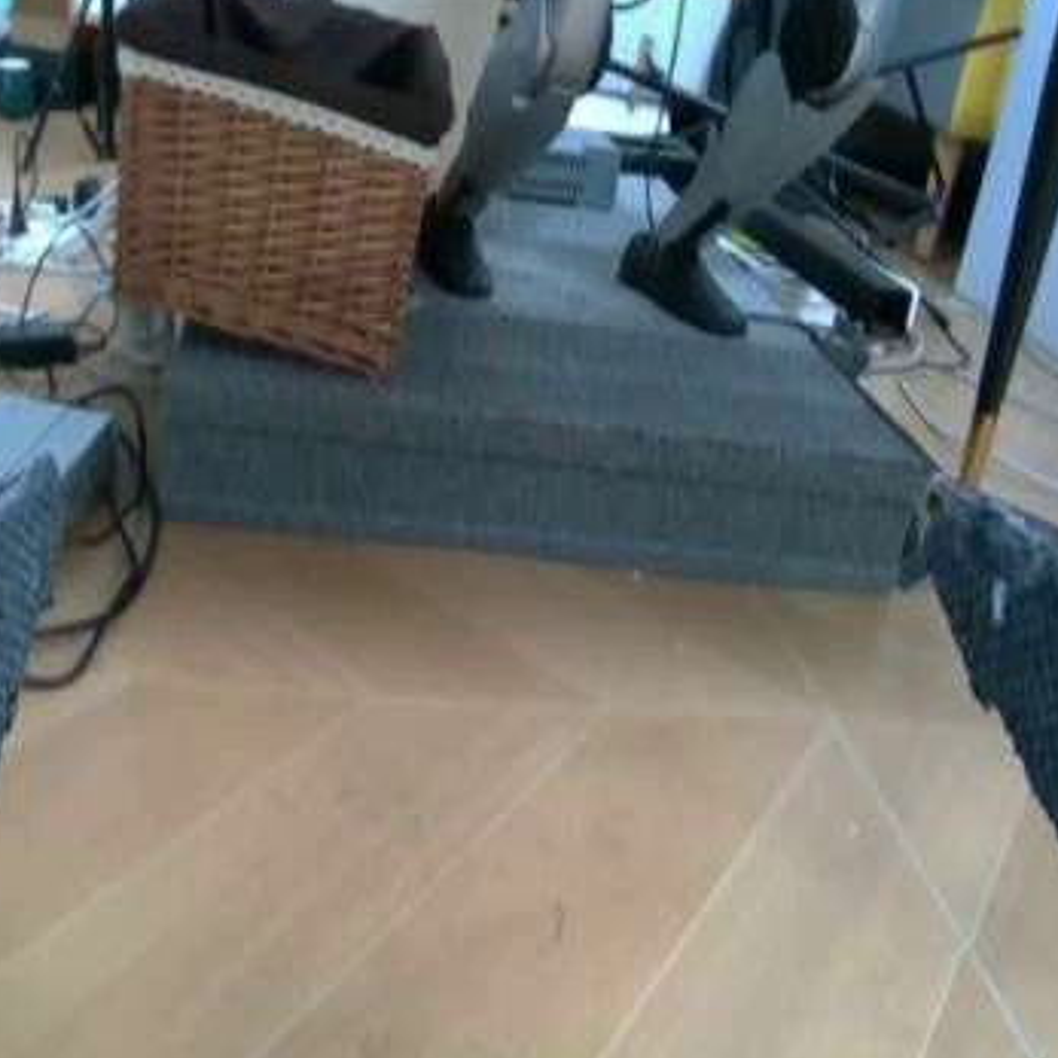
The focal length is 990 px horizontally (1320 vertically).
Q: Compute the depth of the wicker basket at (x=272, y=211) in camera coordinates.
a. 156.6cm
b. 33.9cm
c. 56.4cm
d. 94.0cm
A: d
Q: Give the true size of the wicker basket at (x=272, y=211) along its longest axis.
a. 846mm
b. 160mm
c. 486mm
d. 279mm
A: d
